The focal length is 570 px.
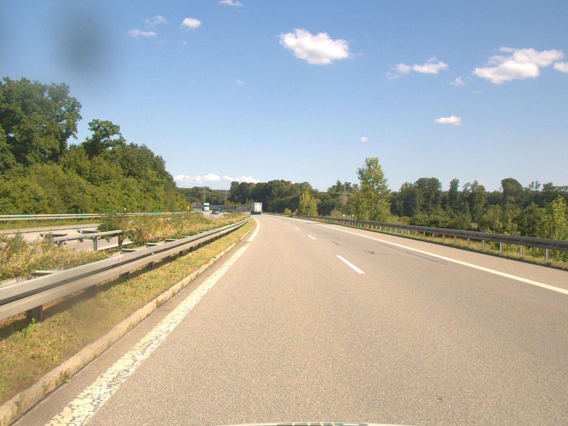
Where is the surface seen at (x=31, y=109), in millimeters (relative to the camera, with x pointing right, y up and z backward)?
(-32499, 12704, -74198)

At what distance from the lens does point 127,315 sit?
7.81 m

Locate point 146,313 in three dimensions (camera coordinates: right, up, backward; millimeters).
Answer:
(-1955, -1366, -8192)

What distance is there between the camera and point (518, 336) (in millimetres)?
7052

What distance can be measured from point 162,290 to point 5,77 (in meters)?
77.7

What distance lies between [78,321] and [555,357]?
5.41 meters

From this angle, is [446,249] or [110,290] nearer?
[110,290]

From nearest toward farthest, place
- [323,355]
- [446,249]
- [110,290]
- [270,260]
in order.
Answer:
[323,355] < [110,290] < [270,260] < [446,249]

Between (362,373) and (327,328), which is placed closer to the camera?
(362,373)

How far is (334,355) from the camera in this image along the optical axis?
6.05 metres

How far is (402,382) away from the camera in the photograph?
5.17 m

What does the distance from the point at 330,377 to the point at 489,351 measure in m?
2.05

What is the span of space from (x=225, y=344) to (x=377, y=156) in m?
65.6

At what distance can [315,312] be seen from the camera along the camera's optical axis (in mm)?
8604

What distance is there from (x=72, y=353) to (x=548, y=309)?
714cm

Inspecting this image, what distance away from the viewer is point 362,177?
234 ft

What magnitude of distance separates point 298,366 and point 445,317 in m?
3.42

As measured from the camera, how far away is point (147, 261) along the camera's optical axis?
1084 cm

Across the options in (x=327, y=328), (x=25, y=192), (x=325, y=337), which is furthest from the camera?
(x=25, y=192)

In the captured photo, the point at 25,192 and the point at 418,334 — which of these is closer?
the point at 418,334

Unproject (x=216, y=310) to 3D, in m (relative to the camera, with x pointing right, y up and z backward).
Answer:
(-1.04, -1.42, -8.79)

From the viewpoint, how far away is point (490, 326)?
7.66m

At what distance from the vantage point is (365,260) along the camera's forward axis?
18018mm
